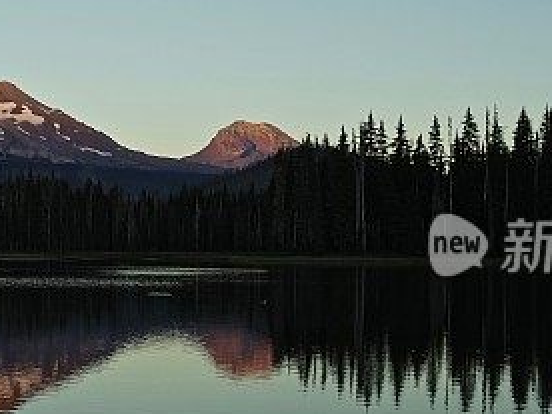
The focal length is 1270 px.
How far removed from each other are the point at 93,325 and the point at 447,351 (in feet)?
53.7

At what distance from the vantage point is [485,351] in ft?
145

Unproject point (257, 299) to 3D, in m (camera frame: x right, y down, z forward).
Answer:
(-1.17, 5.51, 76.72)

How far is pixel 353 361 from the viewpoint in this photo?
41217 millimetres

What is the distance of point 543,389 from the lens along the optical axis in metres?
34.9

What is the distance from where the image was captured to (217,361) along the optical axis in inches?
1609

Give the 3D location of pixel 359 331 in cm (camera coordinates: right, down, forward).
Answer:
(330, 505, 5273)

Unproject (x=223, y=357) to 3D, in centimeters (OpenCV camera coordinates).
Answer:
(-175, 496, 4216)

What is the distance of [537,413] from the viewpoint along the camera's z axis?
30.4 m

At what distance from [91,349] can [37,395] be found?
11959mm

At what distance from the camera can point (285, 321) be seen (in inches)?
2305

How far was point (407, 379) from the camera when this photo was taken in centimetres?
3667

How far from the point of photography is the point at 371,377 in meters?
37.0

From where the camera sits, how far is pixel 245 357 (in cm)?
4221
